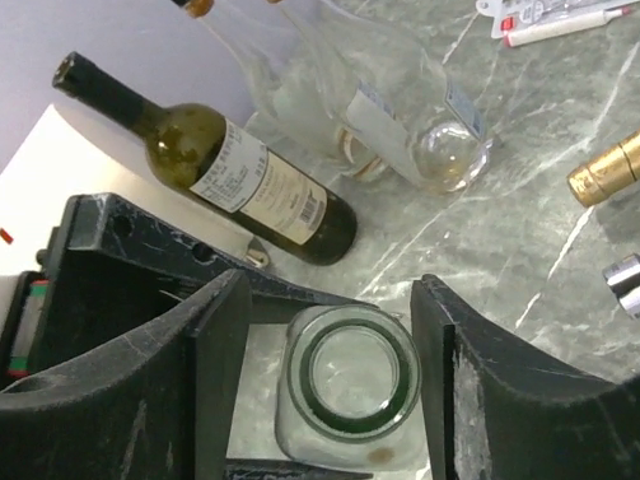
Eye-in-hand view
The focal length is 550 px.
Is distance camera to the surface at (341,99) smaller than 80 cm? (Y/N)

Y.

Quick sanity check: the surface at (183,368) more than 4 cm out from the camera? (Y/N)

Y.

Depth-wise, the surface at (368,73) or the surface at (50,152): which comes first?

The surface at (368,73).

